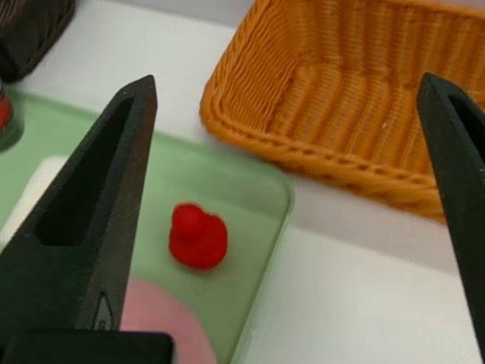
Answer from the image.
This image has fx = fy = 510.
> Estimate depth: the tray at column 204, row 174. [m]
0.450 m
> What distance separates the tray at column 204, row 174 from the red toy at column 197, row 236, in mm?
85 mm
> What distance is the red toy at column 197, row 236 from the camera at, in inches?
14.7 in
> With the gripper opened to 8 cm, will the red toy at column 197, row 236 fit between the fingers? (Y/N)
Y
